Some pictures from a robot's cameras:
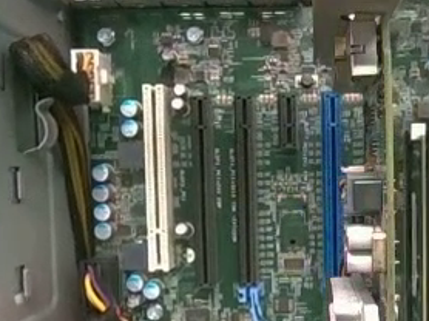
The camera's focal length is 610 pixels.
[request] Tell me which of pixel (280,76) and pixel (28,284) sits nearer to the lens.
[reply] pixel (28,284)
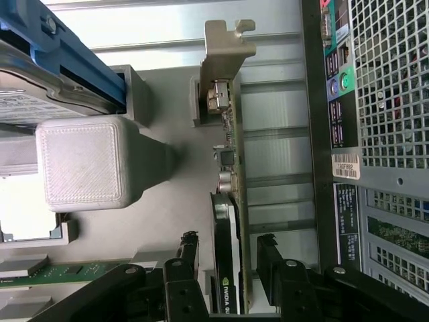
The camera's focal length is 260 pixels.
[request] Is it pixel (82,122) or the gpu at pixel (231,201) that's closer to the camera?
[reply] pixel (82,122)
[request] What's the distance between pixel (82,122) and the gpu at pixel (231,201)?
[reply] 9cm
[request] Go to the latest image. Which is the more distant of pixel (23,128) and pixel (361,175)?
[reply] pixel (23,128)
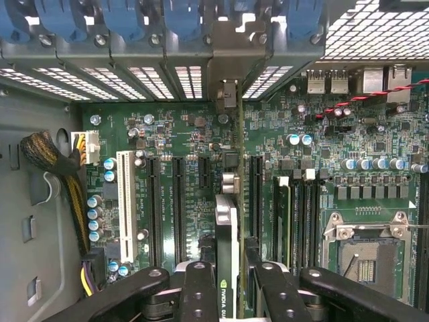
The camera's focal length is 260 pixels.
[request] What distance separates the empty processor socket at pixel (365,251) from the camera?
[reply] 22cm
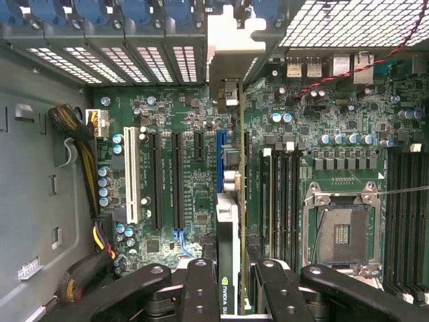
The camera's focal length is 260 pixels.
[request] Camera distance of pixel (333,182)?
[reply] 25cm
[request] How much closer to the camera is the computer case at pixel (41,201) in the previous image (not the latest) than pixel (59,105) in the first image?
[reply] 11cm
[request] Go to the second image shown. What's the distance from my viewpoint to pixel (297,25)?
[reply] 22cm
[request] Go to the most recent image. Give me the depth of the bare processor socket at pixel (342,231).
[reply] 25cm
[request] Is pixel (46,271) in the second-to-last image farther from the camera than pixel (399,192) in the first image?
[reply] no
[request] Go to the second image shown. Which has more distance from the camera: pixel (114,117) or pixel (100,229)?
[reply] pixel (100,229)
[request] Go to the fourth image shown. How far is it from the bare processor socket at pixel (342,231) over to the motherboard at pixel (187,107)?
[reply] 19cm
